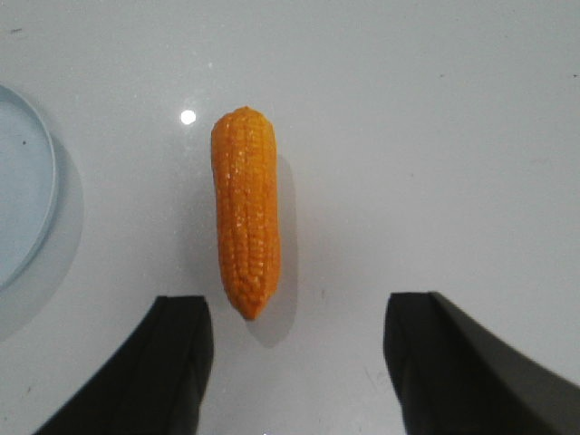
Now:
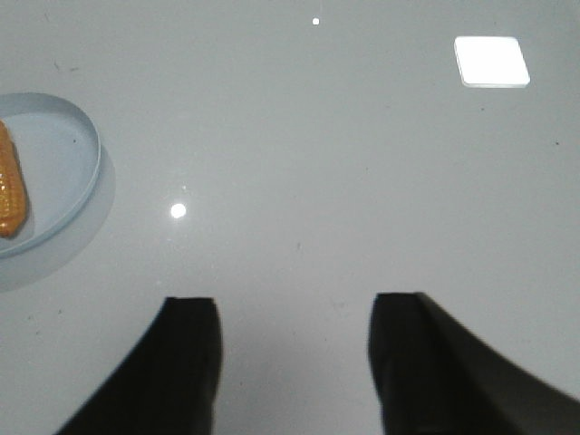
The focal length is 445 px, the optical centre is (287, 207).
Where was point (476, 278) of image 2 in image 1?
[555, 337]
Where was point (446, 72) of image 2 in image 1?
[523, 18]
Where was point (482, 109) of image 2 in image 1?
[572, 76]
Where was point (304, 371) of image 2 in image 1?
out of view
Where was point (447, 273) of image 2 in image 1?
[517, 329]
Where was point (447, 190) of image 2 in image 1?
[520, 206]
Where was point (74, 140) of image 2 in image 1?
[24, 142]
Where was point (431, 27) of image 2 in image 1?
out of view
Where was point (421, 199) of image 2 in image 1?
[485, 220]
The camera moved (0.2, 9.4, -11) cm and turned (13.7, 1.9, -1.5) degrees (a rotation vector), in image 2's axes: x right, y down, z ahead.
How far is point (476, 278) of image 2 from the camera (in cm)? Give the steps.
Same point in image 1: (555, 337)
Lens distortion: small
With the camera's turn undone = (555, 337) rotated by (-13.7, -1.9, 1.5) degrees = (558, 467)
Shift in y = 467 - 278 = 189 px
Pixels from centre = 467 - 207 = 260 px
Depth = (focal length * move down - pixels from centre * move ahead) / shift = (445 * 9.4 - 260 * (-11)) / 189 = (4183 - (-2860)) / 189 = 7043 / 189 = 37.3 cm
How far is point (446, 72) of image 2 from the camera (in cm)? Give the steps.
Same point in image 1: (523, 18)
Lens distortion: small
With the camera's turn undone = (523, 18) rotated by (-13.7, -1.9, 1.5) degrees = (493, 141)
Shift in y = 141 - 72 = 69 px
Pixels from centre = 141 - 207 = -66 px
Depth = (focal length * move down - pixels from centre * move ahead) / shift = (445 * 9.4 - (-66) * (-11)) / 69 = (4183 - 726) / 69 = 3457 / 69 = 50.1 cm
